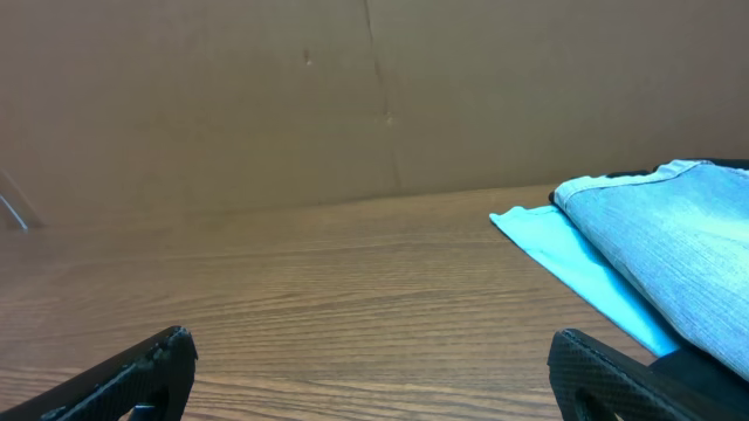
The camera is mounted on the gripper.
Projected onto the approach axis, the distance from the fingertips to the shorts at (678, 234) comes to 21.1 cm.
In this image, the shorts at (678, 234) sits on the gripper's right.
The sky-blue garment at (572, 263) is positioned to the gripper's right.
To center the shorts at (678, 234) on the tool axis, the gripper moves 25.9 cm to the right and 8.1 cm down.
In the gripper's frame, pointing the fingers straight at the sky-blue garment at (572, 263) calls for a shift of 21.0 cm to the right and 14.6 cm down.
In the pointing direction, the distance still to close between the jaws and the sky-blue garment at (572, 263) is 26.7 cm.
